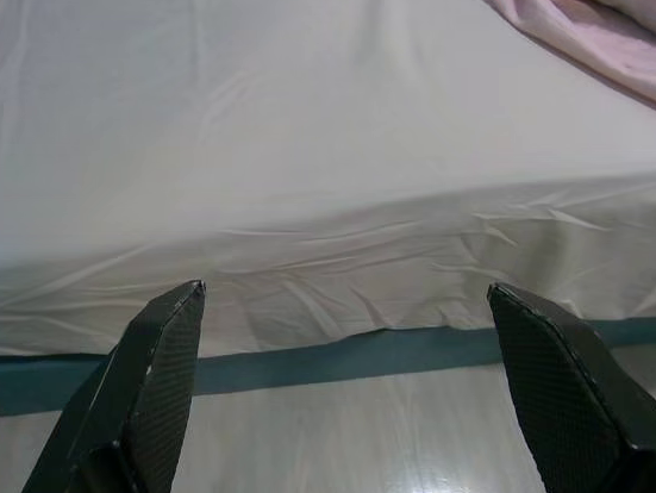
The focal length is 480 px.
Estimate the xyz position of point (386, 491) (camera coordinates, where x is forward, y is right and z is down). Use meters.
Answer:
(0.751, 0.086, 0.368)

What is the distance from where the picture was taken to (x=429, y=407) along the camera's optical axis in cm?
82.5

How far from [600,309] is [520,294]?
59.7 centimetres

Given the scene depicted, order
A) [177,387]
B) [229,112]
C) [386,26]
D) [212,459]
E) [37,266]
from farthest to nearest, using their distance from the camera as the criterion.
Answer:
1. [212,459]
2. [386,26]
3. [229,112]
4. [37,266]
5. [177,387]

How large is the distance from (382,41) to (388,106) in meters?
0.121

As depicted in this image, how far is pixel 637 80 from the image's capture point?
1.751 ft

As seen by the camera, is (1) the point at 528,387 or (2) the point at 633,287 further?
(2) the point at 633,287

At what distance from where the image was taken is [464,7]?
25.33 inches

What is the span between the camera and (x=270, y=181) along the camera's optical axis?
49.5 cm

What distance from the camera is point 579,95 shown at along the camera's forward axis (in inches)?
21.33

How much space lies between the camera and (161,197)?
0.494m

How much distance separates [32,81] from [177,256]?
14.01 inches

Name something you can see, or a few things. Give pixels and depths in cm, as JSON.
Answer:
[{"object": "pale floor", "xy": [404, 466], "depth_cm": 77.1}]

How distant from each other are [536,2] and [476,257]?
321 mm

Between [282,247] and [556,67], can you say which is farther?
[556,67]

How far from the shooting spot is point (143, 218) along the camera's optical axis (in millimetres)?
482

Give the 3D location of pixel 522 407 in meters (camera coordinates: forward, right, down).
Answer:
(0.099, 0.038, 0.032)

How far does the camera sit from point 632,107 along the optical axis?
0.531 meters
